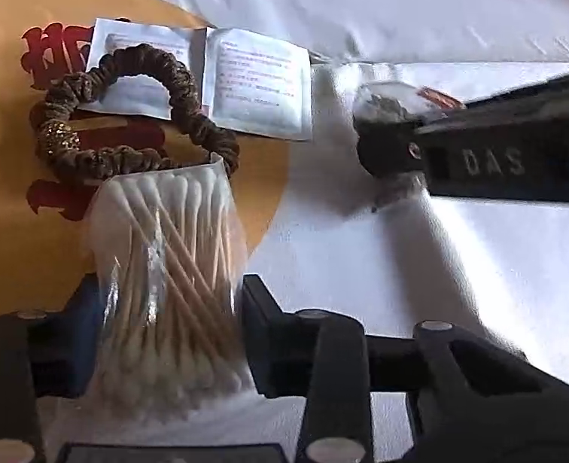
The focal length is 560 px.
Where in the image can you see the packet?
[384,108]

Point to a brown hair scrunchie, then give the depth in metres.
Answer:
(136, 119), 0.215 metres

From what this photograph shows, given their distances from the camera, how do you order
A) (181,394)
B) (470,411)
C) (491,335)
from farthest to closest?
(491,335) → (181,394) → (470,411)

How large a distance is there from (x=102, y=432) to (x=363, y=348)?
7.7cm

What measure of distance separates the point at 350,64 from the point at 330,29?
0.151 feet

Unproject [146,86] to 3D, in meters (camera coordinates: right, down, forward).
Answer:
(-0.055, -0.058, 0.215)

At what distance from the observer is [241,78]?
0.231m

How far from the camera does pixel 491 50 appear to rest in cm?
33.0

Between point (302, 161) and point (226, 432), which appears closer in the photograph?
point (226, 432)

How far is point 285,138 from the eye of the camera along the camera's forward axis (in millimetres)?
233

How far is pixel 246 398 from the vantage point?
148 millimetres

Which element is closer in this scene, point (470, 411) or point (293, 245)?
point (470, 411)

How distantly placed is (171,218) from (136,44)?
10.9 centimetres

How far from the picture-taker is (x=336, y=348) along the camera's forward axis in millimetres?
96

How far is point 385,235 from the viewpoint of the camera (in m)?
0.215

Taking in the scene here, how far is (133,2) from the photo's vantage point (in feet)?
0.894

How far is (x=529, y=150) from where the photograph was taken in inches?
4.50

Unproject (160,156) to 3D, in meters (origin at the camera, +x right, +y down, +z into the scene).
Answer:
(-0.045, -0.027, 0.202)

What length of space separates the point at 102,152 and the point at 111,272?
0.064 metres
